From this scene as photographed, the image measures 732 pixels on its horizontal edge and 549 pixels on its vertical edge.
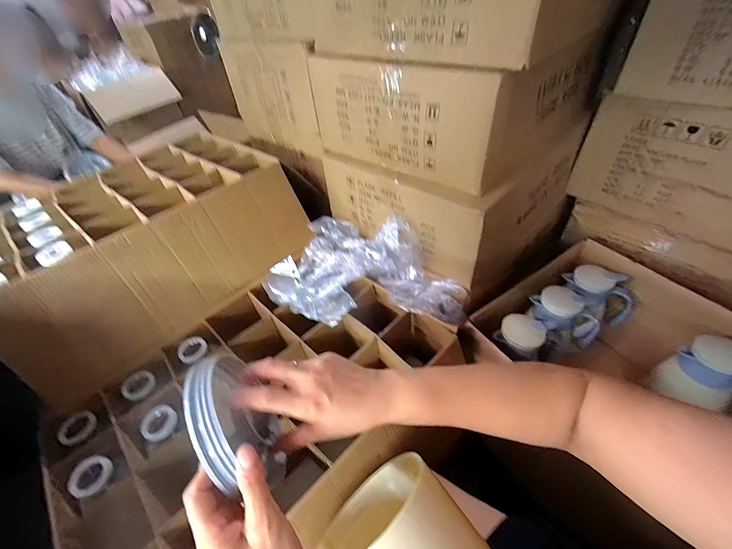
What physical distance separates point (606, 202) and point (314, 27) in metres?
0.88

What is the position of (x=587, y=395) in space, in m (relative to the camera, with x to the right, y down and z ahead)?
(0.210, 0.115, 0.318)

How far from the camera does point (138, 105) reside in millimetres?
1938

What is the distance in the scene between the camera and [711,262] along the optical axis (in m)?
0.84

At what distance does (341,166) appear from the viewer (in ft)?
2.71

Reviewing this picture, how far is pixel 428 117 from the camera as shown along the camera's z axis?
61.2 cm

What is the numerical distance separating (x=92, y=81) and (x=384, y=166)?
6.723 feet

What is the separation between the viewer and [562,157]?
941mm

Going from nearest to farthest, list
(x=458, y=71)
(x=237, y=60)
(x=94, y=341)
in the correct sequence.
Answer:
(x=458, y=71)
(x=94, y=341)
(x=237, y=60)

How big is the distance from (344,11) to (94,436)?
2.904 ft

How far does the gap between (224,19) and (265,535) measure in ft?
3.92

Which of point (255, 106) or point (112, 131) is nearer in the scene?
point (255, 106)

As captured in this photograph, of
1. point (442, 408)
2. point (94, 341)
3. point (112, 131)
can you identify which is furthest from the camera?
point (112, 131)

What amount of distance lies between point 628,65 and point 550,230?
0.44m

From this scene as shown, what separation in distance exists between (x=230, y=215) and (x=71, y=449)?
0.53 meters

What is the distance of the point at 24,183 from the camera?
0.97m

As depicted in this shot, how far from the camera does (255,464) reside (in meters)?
0.27

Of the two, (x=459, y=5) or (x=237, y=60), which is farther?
(x=237, y=60)

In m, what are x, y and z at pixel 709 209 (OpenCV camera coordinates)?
(0.835, -0.159, 0.816)

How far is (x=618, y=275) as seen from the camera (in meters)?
0.86

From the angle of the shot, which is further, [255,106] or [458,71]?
[255,106]

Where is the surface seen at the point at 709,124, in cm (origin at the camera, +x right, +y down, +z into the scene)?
(72.0, -31.4, 70.3)

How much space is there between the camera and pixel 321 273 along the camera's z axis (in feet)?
2.53
